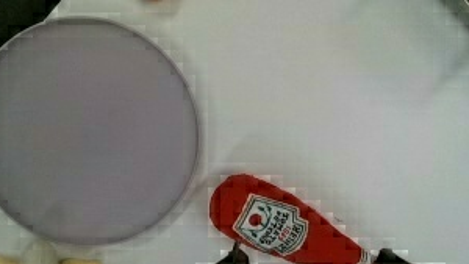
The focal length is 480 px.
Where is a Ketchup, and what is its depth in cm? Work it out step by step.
Location: (288, 230)
Edges: (285, 258), (305, 203)
Size in the image = sqrt((305 - 285)^2 + (258 - 203)^2) = 59 px
Real size ≈ 6.0 cm
Depth = focal length * real size / size in the image = 480 * 6.0 / 59 = 48.8 cm
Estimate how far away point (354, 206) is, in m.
0.54
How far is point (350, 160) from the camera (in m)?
0.54
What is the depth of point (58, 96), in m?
0.49
